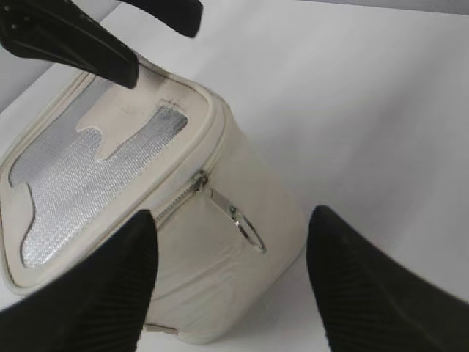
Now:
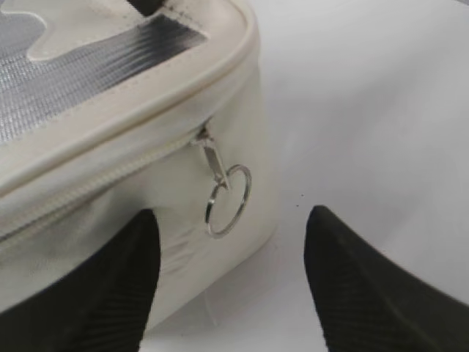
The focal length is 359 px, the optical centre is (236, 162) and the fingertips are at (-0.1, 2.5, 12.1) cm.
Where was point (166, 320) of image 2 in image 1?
[236, 324]
